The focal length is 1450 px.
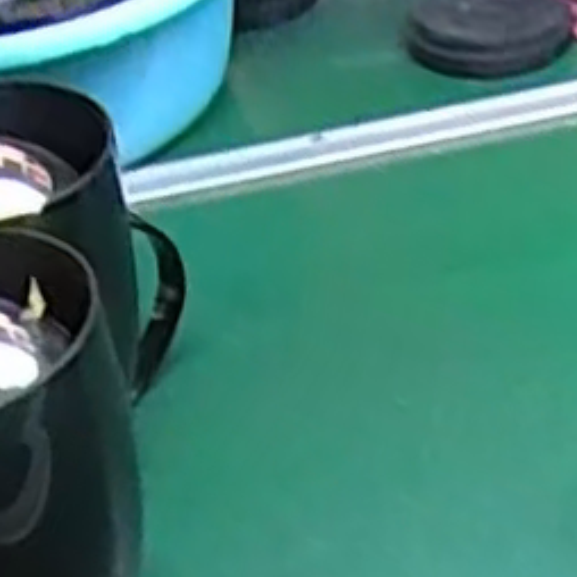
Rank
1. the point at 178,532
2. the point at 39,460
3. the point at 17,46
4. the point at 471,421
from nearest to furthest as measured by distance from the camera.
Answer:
the point at 39,460
the point at 178,532
the point at 471,421
the point at 17,46

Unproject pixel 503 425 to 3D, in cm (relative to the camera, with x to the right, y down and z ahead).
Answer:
(11.6, 7.4, 77.8)

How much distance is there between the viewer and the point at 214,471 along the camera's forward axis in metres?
0.74

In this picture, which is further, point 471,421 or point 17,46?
point 17,46

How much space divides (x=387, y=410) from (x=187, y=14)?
0.32 meters

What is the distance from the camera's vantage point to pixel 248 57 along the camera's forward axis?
3.766 ft

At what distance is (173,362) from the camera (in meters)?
0.81

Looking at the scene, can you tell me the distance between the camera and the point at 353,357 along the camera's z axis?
830mm

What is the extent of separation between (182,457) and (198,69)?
33.8 cm

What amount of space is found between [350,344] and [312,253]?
8.6cm

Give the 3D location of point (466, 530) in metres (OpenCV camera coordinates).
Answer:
(0.089, 0.121, 0.715)

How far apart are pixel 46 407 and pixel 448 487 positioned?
248 millimetres

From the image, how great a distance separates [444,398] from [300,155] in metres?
0.24

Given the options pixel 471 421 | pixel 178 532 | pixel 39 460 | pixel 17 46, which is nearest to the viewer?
pixel 39 460

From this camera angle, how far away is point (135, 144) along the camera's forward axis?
0.95 m

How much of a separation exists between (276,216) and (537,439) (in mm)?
249

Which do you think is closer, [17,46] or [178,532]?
[178,532]

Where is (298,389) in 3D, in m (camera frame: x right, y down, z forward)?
(0.006, 0.056, 0.805)

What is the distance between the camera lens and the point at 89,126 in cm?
68.7

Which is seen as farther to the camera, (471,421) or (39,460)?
(471,421)

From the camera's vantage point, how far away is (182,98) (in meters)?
0.98

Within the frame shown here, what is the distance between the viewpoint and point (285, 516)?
0.72 m

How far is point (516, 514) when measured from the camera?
723mm
